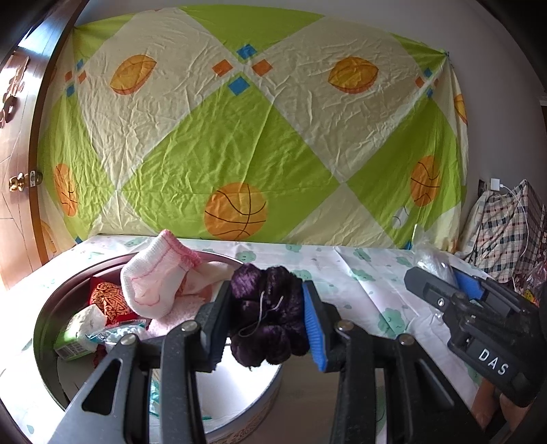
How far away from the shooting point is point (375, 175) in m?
0.473

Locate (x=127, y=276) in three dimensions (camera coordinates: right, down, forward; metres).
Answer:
(-0.131, 0.040, 0.161)

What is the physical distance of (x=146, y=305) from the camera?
175mm

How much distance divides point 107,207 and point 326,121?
0.598 meters

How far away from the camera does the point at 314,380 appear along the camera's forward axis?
6.52 inches

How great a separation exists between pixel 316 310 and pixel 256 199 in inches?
15.68

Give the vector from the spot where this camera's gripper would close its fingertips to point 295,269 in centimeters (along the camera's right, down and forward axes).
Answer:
(5.4, 3.6, 27.2)

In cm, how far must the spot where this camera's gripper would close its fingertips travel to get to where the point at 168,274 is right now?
11.3

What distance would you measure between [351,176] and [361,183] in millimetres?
39

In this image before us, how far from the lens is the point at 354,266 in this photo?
41.9 centimetres

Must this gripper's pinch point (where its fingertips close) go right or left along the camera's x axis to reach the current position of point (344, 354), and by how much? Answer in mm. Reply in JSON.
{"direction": "right", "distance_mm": 28}

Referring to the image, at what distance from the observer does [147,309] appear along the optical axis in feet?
0.568

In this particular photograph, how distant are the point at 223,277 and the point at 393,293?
0.294m

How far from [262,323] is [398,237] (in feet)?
1.919

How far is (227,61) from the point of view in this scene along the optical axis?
35.1cm

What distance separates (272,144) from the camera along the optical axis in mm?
425

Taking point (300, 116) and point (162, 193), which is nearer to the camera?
point (300, 116)

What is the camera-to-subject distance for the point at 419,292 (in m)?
0.115

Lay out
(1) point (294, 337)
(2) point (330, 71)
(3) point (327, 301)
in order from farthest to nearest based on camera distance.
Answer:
1. (2) point (330, 71)
2. (3) point (327, 301)
3. (1) point (294, 337)

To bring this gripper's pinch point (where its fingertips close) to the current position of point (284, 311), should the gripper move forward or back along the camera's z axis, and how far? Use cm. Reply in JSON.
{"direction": "back", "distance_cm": 2.6}

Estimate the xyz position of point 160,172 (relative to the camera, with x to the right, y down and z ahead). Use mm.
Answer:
(-248, -142, 426)

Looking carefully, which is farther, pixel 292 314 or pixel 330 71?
pixel 330 71

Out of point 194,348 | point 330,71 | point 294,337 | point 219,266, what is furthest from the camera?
point 330,71

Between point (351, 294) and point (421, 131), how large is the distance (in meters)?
0.512

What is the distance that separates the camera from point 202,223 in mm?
482

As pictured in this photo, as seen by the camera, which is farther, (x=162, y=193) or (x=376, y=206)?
(x=376, y=206)

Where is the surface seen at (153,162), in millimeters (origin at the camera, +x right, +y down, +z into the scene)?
(-265, -166, 416)
